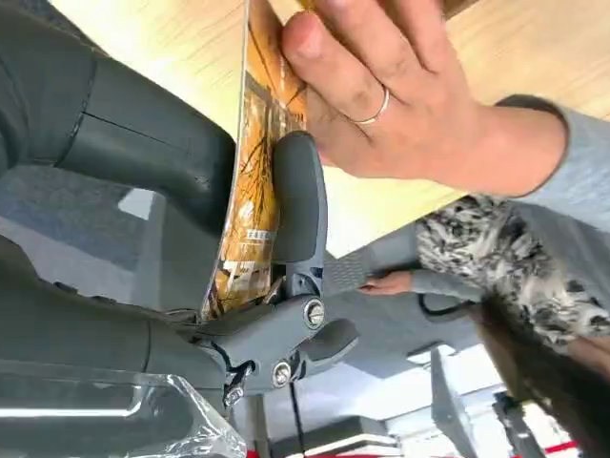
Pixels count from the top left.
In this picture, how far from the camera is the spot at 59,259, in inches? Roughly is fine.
57 in
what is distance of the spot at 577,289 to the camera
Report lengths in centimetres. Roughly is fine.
58 cm
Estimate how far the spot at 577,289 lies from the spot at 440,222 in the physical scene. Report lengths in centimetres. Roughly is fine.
24 cm
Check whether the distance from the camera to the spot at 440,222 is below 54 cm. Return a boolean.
false
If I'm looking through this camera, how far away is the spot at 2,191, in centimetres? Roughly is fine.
117 cm
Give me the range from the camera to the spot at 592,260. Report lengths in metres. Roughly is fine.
0.57 m
